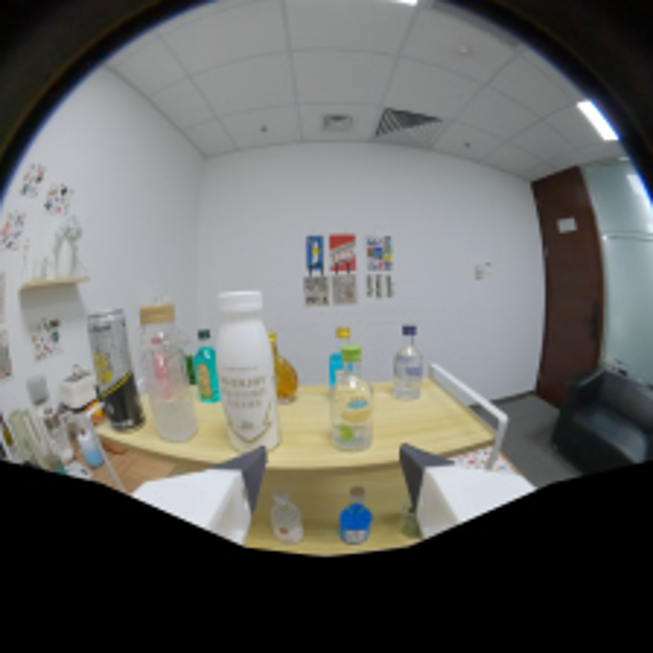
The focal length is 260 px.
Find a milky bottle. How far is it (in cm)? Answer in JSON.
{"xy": [249, 371], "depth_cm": 20.0}
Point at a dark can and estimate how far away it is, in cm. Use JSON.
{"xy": [112, 371], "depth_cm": 20.1}
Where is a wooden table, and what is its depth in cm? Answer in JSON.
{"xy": [438, 424], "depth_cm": 24.8}
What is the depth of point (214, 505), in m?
0.063
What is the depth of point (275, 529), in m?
0.238
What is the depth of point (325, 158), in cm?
184.2
